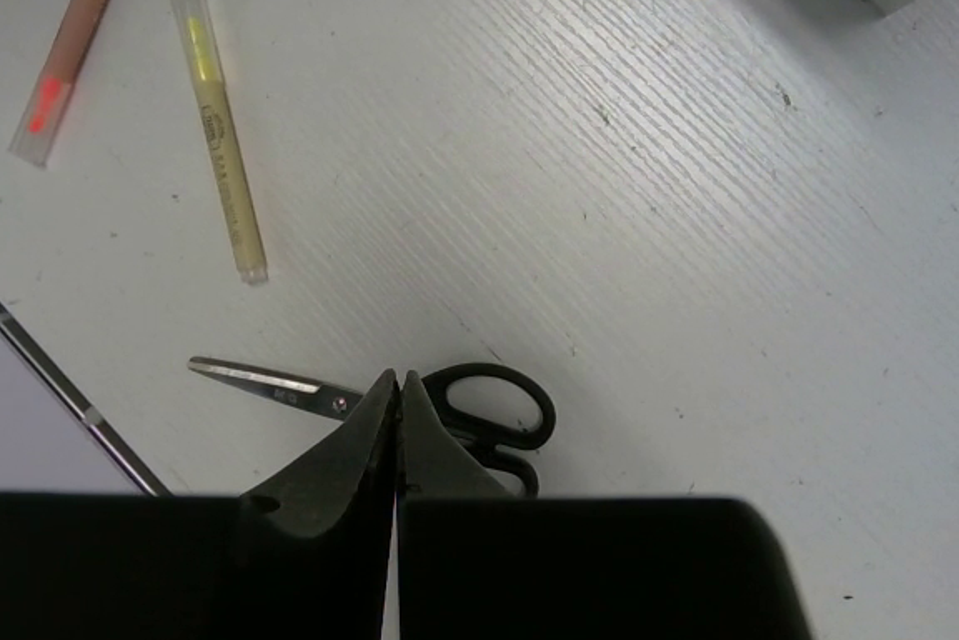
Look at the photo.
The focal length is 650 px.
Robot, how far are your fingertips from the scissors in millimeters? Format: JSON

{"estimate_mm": 118}

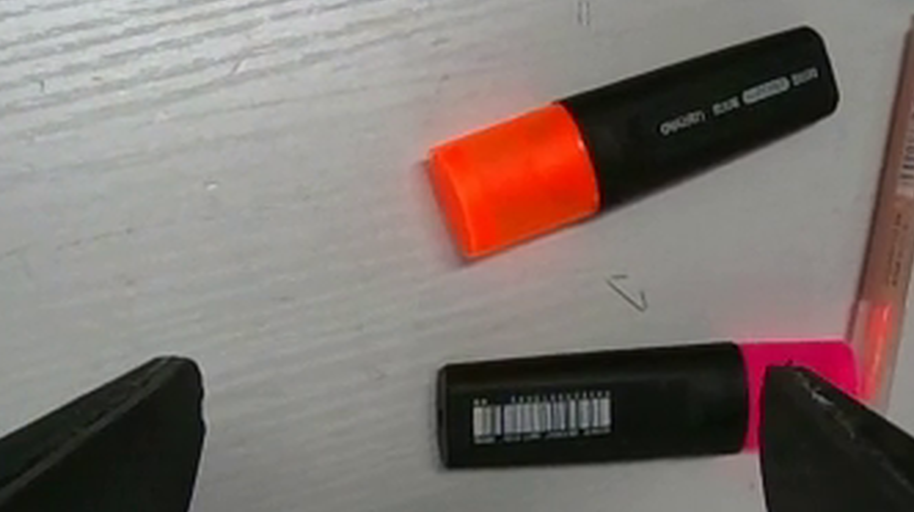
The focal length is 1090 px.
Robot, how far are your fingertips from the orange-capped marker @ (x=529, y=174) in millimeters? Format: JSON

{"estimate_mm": 98}

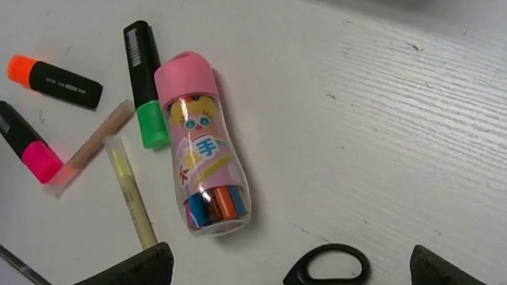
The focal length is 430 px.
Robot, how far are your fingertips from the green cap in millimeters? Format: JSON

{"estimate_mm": 231}

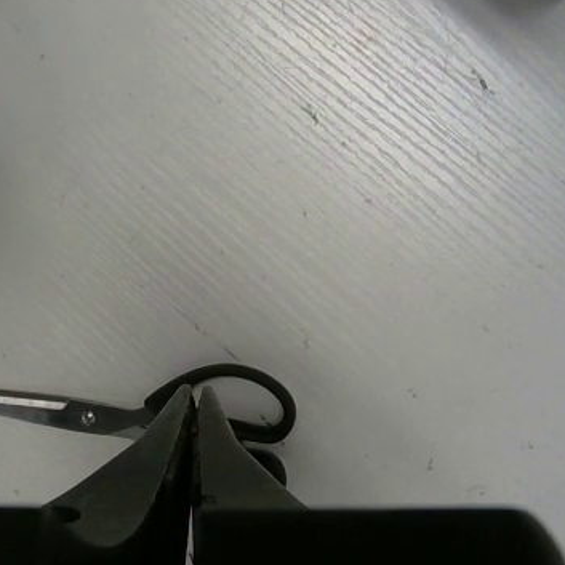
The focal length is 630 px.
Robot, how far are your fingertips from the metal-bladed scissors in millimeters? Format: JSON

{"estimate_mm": 136}

